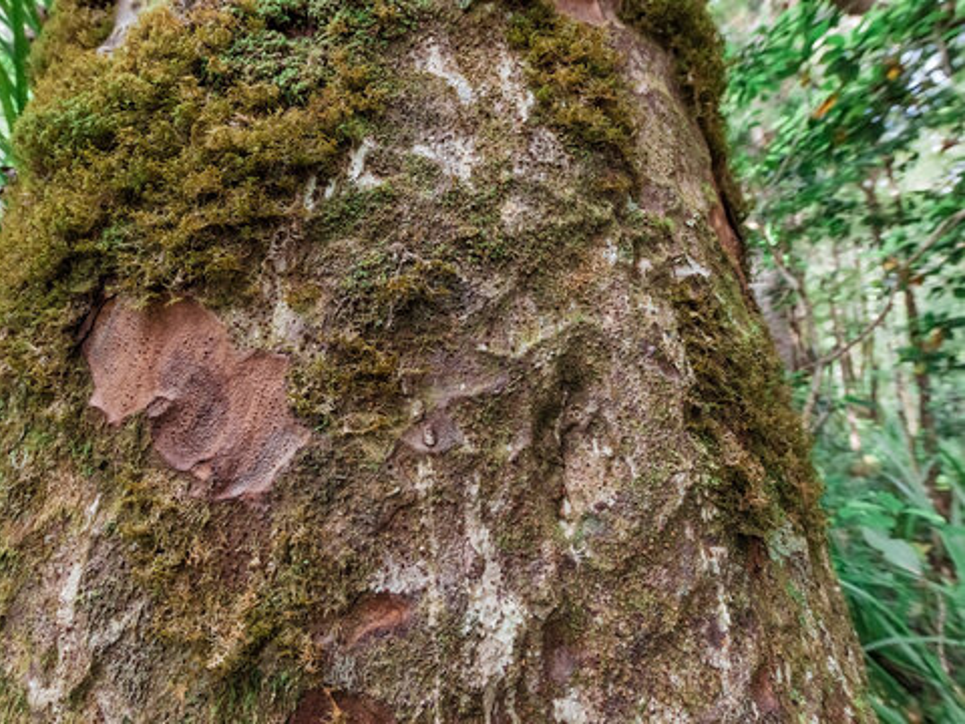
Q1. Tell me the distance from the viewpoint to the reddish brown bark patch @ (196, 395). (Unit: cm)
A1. 56.6

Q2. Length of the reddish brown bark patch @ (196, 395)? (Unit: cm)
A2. 20.0

